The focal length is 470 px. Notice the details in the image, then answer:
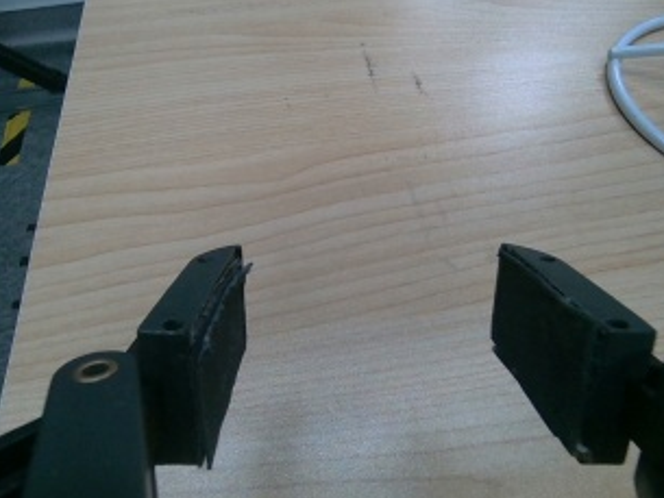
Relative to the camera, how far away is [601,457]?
0.077m

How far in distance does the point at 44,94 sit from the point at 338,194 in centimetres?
143.4

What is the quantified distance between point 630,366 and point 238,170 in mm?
160

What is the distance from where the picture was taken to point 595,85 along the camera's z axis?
0.742ft

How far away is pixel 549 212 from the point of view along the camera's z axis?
18.3cm

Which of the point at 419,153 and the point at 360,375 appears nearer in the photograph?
the point at 360,375

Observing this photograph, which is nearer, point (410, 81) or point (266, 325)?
point (266, 325)

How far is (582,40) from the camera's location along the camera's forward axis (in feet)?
0.812

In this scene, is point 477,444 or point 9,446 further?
point 477,444

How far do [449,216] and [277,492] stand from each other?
0.113m

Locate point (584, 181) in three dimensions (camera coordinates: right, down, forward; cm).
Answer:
(10.2, -2.7, 19.2)

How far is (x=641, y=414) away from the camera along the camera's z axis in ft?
0.232

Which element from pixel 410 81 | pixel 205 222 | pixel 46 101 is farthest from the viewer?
pixel 46 101

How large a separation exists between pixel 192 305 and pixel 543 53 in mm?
236

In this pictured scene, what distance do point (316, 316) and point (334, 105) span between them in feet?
0.357

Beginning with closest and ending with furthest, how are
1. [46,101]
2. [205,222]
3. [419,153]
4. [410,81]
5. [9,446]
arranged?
[9,446]
[205,222]
[419,153]
[410,81]
[46,101]

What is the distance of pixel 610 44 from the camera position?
24.5 centimetres

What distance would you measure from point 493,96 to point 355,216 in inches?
3.81

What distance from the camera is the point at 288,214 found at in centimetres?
18.4

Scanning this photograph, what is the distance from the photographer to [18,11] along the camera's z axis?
4.371 ft

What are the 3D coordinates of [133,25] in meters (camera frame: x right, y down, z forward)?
(-0.111, -0.125, 0.260)

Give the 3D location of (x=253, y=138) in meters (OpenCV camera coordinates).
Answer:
(-0.035, -0.049, 0.209)

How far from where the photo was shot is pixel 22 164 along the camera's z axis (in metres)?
1.148
